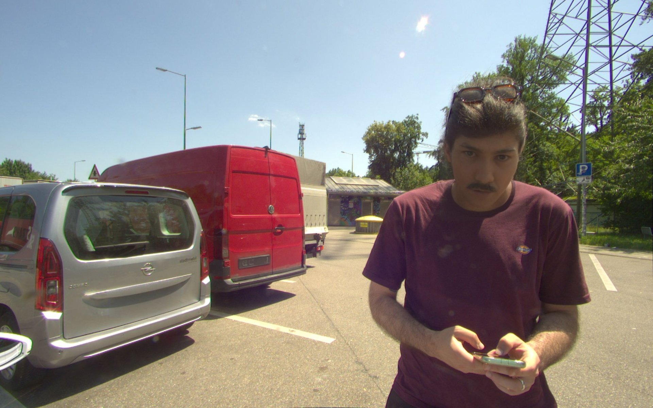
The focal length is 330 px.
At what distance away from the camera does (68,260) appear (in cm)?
277

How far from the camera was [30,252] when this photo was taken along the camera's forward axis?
2.70 meters

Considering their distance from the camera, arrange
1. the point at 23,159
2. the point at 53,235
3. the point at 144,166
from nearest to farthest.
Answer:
the point at 53,235 → the point at 144,166 → the point at 23,159

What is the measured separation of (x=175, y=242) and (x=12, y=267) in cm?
128

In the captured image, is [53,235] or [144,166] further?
[144,166]

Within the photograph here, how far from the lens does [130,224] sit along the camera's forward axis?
10.5 feet

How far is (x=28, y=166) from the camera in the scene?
2703 inches

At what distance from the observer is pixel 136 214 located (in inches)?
130

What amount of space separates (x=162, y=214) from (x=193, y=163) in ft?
6.49

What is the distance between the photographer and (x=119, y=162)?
6.92 metres

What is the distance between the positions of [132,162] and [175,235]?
354 cm

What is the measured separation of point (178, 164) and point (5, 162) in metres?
84.8

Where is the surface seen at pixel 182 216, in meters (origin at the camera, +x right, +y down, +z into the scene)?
(-1.66, 0.07, 3.84)

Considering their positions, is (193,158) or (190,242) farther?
(193,158)

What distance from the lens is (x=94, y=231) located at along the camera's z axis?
3.27 metres

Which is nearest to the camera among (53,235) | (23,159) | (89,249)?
(53,235)

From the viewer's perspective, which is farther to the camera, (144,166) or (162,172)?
(144,166)

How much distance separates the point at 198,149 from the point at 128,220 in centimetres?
242

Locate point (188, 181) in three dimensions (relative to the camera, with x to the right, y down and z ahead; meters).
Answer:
(-2.23, -0.45, 5.41)

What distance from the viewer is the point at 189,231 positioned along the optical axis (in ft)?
12.6

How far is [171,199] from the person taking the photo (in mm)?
3704

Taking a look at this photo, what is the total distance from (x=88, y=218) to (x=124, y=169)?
14.1 ft

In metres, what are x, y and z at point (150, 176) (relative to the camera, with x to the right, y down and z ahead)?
(-3.23, -0.60, 6.13)
